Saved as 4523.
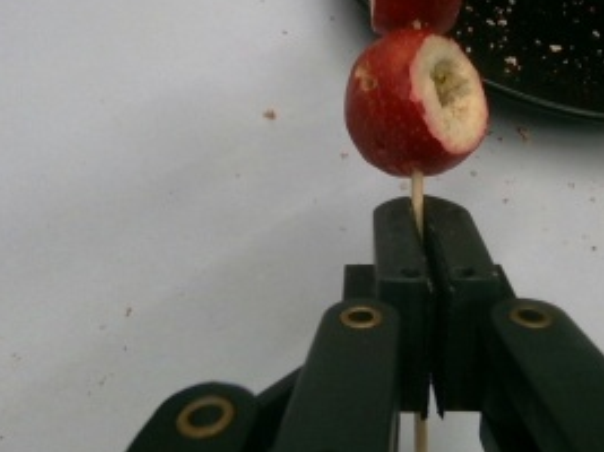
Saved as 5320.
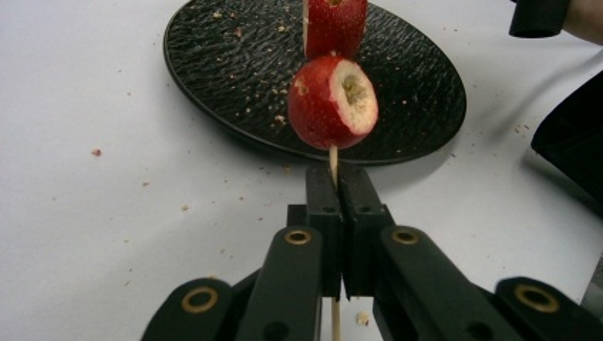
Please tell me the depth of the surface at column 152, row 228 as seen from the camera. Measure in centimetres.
13.8 centimeters
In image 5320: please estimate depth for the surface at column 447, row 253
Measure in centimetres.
15.9 centimeters
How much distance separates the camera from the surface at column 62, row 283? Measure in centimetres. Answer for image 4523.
14.9 centimeters
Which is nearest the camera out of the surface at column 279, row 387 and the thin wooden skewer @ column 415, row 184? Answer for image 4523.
the surface at column 279, row 387
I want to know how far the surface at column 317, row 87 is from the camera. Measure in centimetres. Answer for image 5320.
8.6 centimeters
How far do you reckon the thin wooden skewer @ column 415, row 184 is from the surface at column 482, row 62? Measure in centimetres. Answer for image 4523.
10.9 centimeters
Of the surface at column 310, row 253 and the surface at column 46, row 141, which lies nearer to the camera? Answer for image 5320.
the surface at column 310, row 253
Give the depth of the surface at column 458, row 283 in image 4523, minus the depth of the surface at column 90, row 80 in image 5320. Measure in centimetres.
-11.3 centimeters
